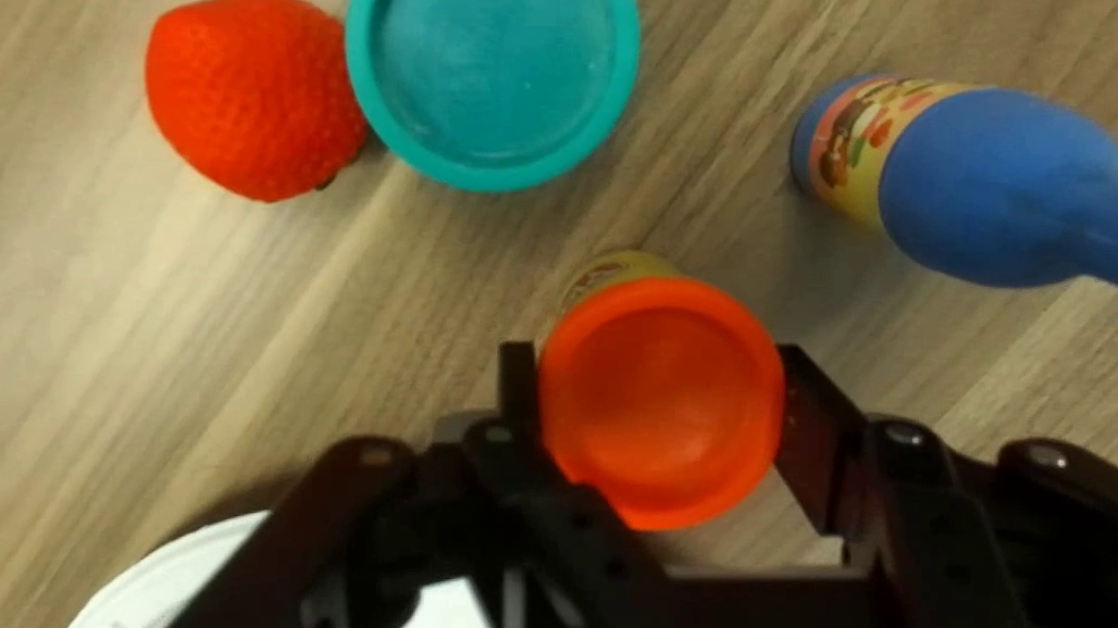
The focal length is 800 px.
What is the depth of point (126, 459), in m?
0.23
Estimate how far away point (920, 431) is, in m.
0.13
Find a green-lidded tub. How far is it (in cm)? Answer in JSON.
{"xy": [493, 40], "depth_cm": 13.9}
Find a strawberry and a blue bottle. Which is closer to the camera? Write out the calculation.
Strawberry: pixel (253, 93), depth ≈ 15.1 cm
Blue bottle: pixel (993, 186), depth ≈ 12.0 cm
Depths: 12.0 < 15.1
Closer: blue bottle
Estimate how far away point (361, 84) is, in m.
0.14
